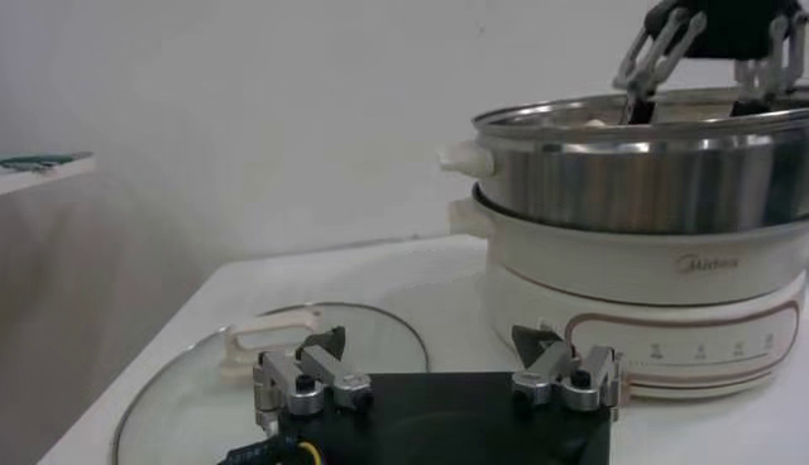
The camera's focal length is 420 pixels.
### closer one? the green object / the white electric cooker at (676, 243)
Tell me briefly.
The white electric cooker is closest.

